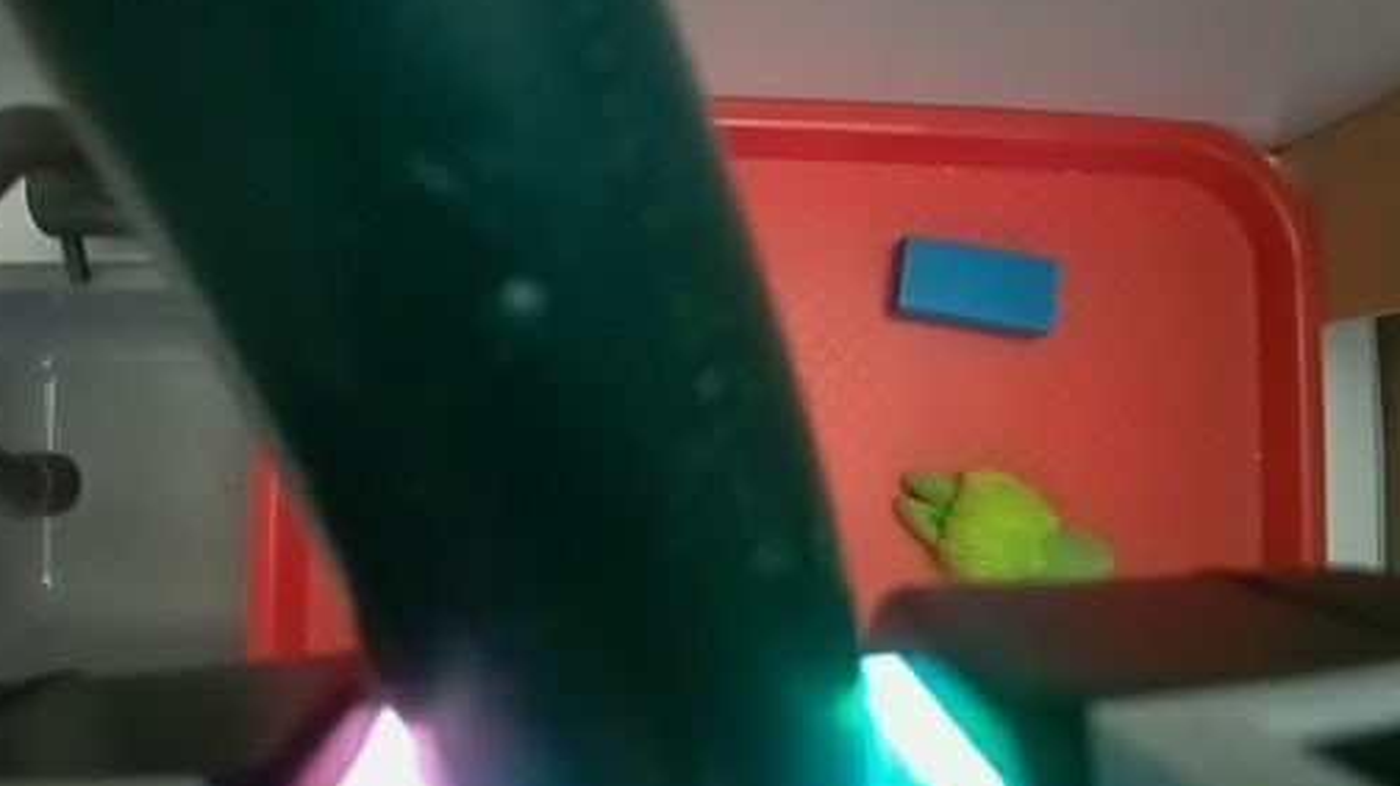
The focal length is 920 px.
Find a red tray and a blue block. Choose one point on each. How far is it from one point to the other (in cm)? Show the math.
Red tray: at (1165, 417), depth ≈ 34.8 cm
Blue block: at (948, 284), depth ≈ 33.9 cm
Gap across the image ≈ 10.2 cm
Depth gap = 34.8 - 33.9 = 0.9 cm
Distance = sqrt(gap across the image^2 + depth gap^2) = sqrt(10.2^2 + 0.9^2) = 10.2 cm
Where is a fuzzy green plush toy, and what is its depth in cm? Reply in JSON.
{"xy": [990, 529], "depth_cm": 31.5}
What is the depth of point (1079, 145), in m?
0.34
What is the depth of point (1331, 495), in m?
0.35
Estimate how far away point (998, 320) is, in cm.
33.9
